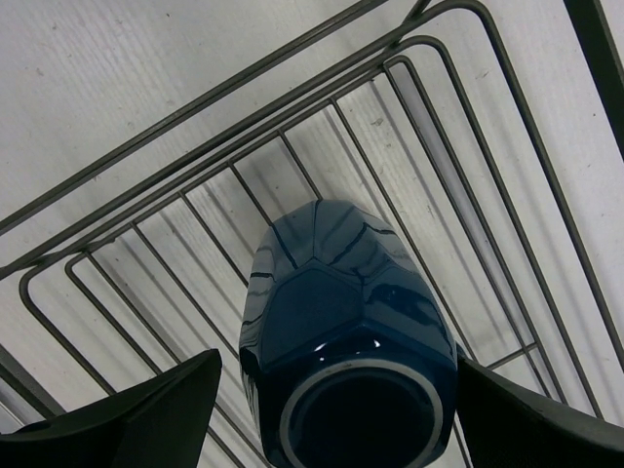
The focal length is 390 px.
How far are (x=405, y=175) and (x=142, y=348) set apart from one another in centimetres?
18.0

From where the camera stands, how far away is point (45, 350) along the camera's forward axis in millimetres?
255

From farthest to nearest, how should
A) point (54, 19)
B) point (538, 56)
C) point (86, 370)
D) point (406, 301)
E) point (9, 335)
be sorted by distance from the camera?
point (9, 335) → point (538, 56) → point (54, 19) → point (406, 301) → point (86, 370)

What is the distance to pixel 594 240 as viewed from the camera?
260mm

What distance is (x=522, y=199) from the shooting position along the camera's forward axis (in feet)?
0.792

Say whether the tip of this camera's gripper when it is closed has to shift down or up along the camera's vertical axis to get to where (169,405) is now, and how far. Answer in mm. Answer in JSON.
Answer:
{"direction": "down", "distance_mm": 19}

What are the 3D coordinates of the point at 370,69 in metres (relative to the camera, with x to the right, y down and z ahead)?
(0.027, -0.089, 0.200)

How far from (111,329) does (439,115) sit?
0.247 meters

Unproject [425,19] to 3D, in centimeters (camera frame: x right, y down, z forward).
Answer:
(5.2, -10.9, 18.8)

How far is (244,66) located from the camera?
19.4 centimetres

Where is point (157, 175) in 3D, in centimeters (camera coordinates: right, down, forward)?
(-9.0, -3.6, 21.2)

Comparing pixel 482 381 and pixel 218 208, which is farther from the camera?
pixel 218 208

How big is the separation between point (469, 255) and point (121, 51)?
9.19 inches

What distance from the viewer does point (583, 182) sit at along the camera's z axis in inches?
9.45

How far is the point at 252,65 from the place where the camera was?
19.2cm

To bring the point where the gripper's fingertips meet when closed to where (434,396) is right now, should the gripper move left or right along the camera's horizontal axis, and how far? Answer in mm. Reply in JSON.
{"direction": "right", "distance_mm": 30}

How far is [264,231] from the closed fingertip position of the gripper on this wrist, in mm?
94

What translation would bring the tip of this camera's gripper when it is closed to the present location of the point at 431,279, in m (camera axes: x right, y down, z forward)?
(0.077, 0.009, 0.109)

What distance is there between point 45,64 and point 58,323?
6.24 inches

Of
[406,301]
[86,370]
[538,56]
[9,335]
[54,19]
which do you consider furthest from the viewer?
[9,335]

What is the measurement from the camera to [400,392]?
0.095 meters

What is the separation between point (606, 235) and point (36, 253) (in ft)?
1.185

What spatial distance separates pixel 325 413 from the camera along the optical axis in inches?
3.82

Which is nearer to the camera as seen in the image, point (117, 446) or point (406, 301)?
point (117, 446)

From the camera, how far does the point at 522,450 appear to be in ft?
0.212

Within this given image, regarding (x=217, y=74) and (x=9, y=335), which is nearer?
(x=217, y=74)

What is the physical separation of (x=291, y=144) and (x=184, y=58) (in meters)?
0.068
